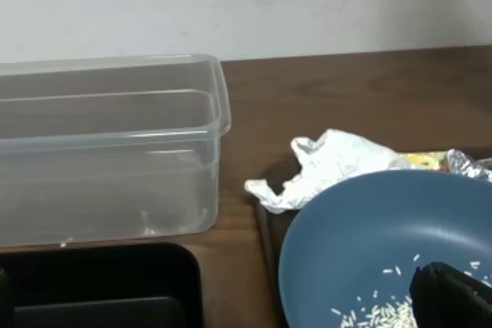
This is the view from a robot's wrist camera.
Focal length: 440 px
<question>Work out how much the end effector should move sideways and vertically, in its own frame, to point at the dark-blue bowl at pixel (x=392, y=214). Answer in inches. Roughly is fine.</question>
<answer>Right by 5 inches; down by 5 inches</answer>
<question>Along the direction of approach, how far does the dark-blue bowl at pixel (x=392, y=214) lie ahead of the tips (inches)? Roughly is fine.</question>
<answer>Approximately 7 inches</answer>
